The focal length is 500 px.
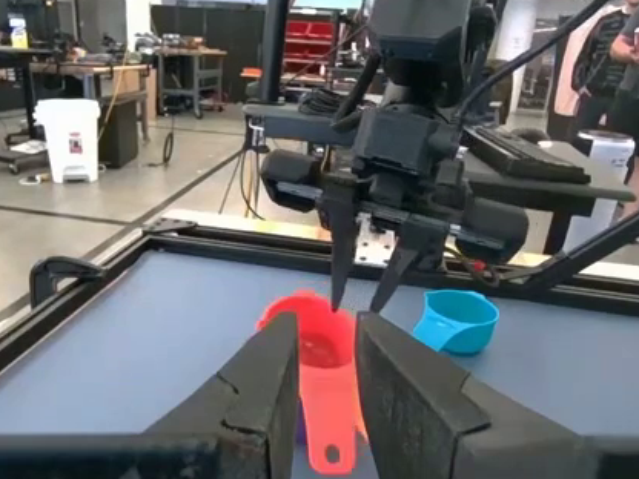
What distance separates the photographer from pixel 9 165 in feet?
12.748

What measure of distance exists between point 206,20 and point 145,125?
1.304 meters

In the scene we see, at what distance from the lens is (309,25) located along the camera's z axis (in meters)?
5.167

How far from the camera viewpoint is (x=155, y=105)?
5590 mm

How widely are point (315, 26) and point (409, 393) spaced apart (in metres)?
5.561

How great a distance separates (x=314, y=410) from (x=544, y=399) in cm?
24.2

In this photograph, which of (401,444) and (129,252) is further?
(129,252)

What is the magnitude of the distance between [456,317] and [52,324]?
41.1 cm

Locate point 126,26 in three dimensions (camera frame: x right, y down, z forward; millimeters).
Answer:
(-2007, -2210, 5029)

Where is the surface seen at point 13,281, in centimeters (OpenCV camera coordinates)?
(-146.7, 20.1, 226.1)

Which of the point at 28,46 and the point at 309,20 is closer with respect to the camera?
the point at 28,46

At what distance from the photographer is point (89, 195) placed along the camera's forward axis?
3.481m

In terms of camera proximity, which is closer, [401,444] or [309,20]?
[401,444]

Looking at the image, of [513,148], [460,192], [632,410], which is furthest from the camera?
[513,148]

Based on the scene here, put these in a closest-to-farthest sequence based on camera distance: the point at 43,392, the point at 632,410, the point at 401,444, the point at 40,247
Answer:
the point at 401,444 < the point at 43,392 < the point at 632,410 < the point at 40,247

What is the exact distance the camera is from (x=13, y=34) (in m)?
3.477

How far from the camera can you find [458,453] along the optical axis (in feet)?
0.188

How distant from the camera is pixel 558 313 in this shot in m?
0.600

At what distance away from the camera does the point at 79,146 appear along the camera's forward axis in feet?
11.920

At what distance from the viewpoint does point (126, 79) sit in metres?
4.338

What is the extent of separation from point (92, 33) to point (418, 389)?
5.736 meters

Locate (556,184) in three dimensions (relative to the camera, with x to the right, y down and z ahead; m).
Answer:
(0.444, -0.103, 0.970)

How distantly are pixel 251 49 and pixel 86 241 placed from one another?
3468mm
